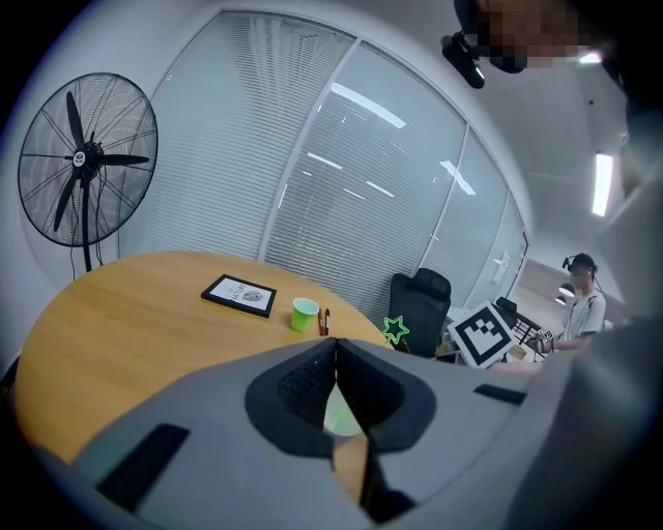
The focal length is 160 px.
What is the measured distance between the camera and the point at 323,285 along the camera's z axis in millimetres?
997

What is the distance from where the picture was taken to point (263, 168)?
27.24 inches

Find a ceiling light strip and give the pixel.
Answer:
(602,184)

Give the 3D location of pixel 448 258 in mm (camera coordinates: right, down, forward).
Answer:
(993, -48, 1190)

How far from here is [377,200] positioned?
89.5 cm

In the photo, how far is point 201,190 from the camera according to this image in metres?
0.64

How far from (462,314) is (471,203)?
40.97 inches

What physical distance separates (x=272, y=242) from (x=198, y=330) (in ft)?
2.09

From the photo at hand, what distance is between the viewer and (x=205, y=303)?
34.4 centimetres

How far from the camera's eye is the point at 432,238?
1.07 meters

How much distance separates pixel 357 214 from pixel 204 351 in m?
0.90

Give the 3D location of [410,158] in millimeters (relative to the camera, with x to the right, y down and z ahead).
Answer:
(499, -686, 849)

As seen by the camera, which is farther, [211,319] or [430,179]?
[430,179]

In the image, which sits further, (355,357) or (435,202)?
(435,202)

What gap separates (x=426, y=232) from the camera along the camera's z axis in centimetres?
105.3

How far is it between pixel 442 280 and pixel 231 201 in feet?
4.57

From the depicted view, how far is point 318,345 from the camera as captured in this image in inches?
3.78

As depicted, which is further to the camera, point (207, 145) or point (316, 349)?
point (207, 145)
